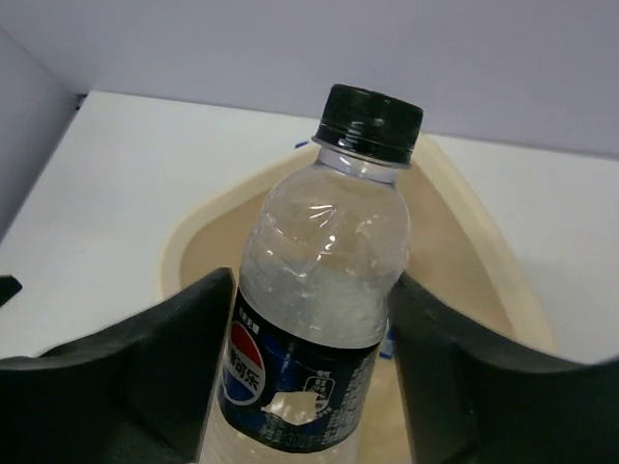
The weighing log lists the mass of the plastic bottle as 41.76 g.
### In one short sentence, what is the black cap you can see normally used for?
It is used to close the bottle so the drink doesn't spill.

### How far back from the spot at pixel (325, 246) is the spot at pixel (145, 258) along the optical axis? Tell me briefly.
By about 46.8 centimeters.

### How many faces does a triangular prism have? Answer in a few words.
Five faces

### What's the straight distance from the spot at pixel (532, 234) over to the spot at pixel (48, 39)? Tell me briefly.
74.8 centimeters or so.

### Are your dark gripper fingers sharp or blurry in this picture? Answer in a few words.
Blurry

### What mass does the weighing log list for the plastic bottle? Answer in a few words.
41.76 g

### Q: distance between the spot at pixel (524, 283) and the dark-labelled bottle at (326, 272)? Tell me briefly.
Approximately 14.2 centimeters.

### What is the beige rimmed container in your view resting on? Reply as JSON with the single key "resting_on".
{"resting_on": "white surface"}

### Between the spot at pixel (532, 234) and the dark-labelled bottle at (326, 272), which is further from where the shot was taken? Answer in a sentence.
That would be the spot at pixel (532, 234).

